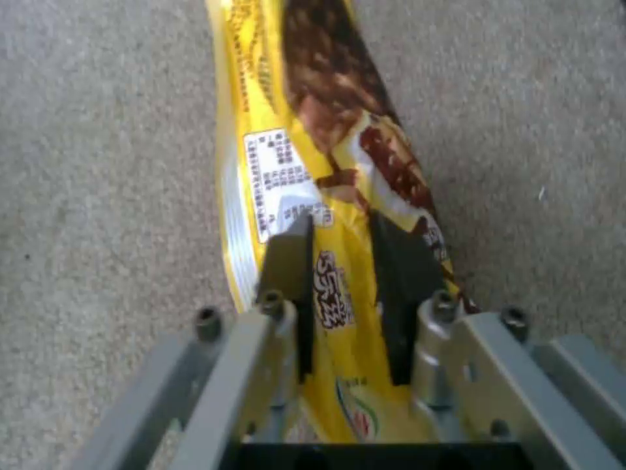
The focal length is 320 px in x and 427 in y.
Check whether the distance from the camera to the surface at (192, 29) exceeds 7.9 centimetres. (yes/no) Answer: Yes
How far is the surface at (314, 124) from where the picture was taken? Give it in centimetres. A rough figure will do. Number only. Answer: 12
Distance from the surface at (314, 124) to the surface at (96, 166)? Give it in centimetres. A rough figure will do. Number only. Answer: 10
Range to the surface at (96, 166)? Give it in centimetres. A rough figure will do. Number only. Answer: 14
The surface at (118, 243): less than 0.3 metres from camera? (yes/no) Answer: Yes
